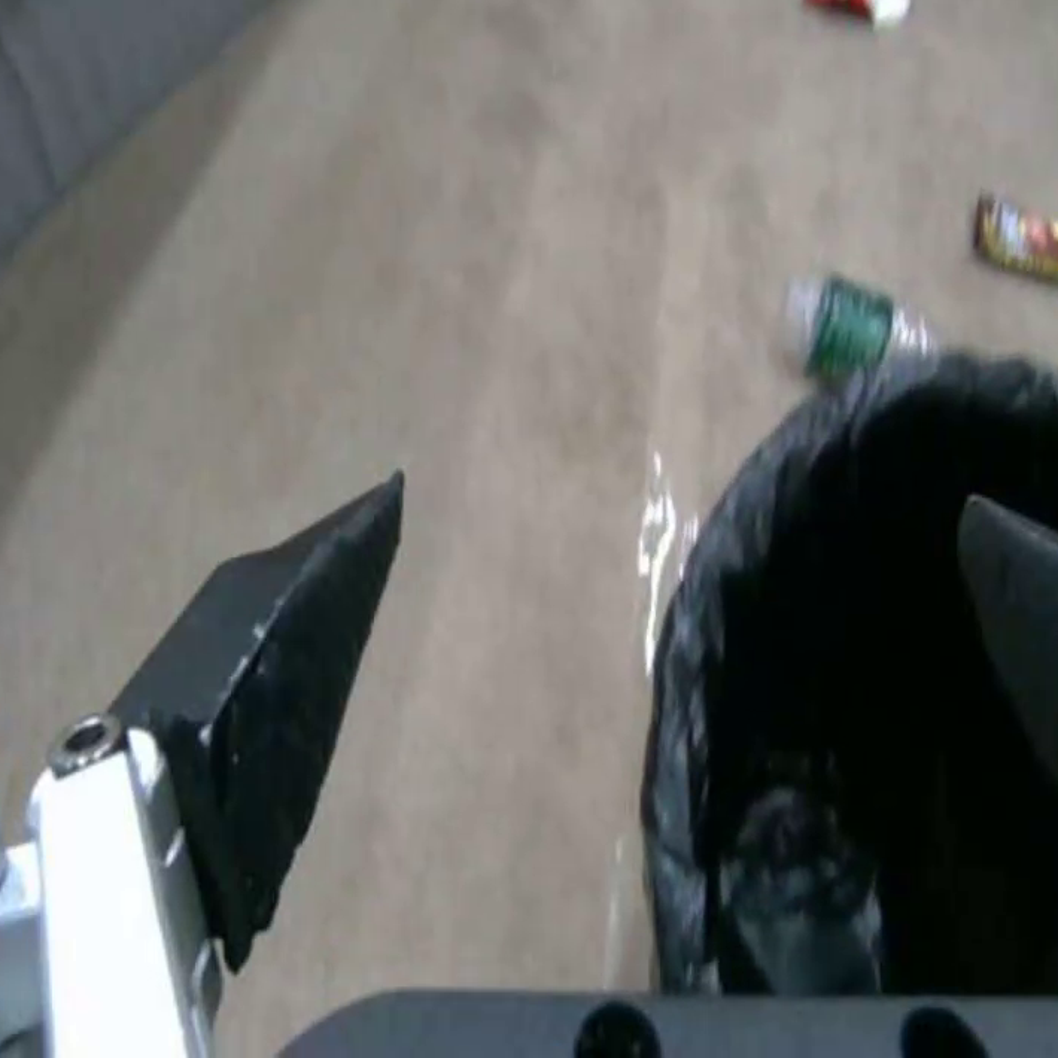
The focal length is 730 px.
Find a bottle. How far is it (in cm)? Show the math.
Position in the image: (845, 325)
Edge pixels: (786, 338), (899, 305)
Size in the image = sqrt((899 - 786)^2 + (338 - 305)^2) = 118 px
Actual size: about 9.8 cm
Distance from the camera = focal length * actual size / size in the image = 730 * 9.8 / 118 = 60.6 cm
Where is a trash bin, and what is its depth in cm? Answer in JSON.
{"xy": [860, 832], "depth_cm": 41.8}
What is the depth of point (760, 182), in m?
0.752
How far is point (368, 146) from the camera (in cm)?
72.5
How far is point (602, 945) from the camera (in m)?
0.425
